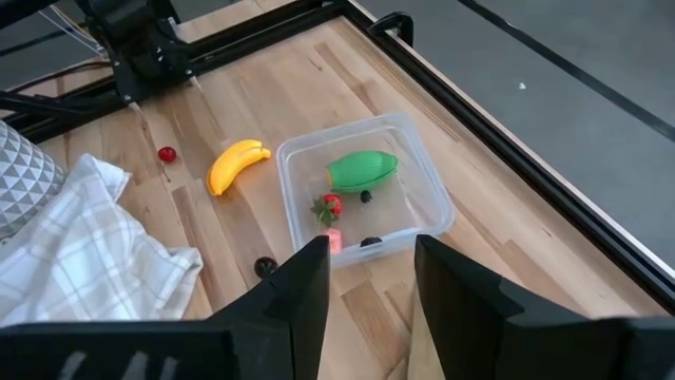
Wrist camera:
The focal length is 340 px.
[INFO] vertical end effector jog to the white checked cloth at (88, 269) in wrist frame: down 14.9 cm
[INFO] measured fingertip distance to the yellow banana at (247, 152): 39.8 cm
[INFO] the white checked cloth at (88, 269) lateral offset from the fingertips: left 28.2 cm
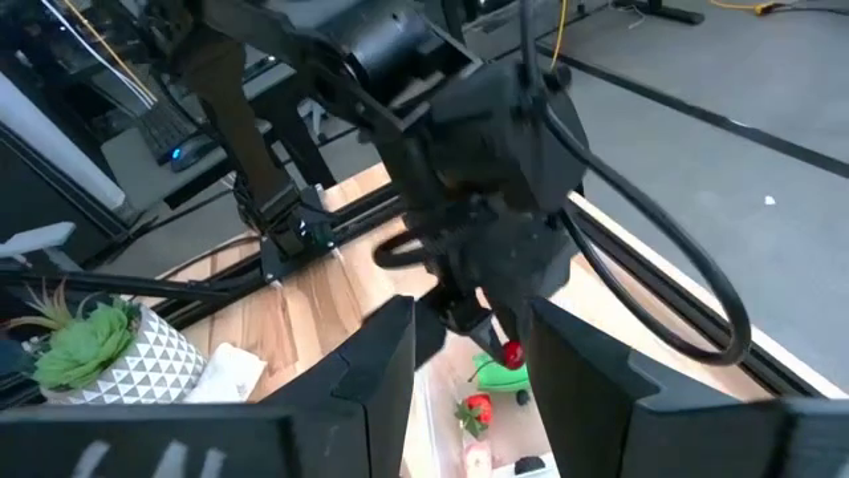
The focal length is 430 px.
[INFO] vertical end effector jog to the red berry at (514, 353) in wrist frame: down 14.6 cm
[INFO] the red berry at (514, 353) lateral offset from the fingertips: right 5.2 cm
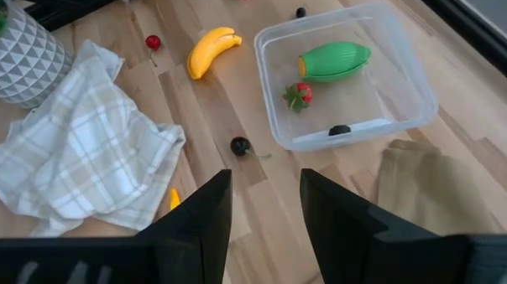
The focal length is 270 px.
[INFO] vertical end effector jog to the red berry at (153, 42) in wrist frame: up 4.0 cm
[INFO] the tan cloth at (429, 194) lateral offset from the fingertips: right 19.2 cm
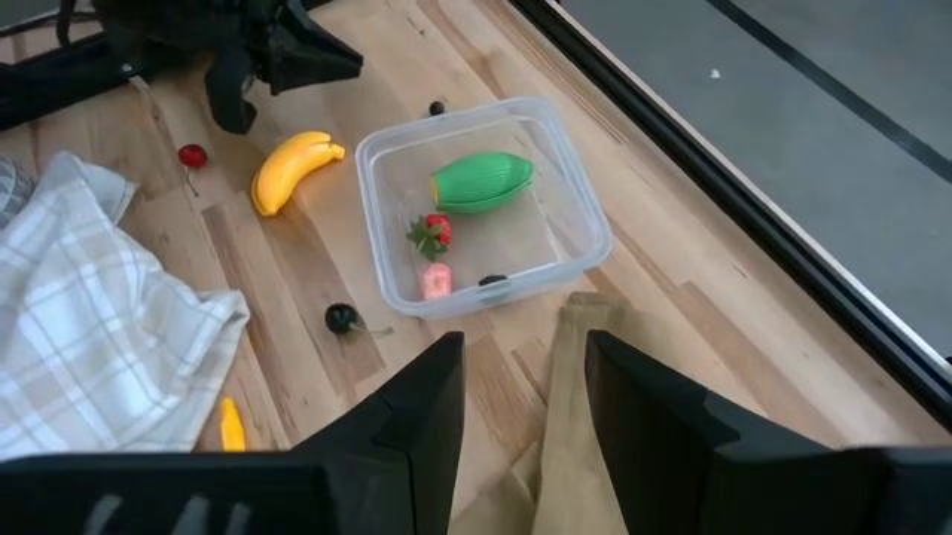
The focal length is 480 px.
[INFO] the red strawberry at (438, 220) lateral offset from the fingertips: left 5.0 cm
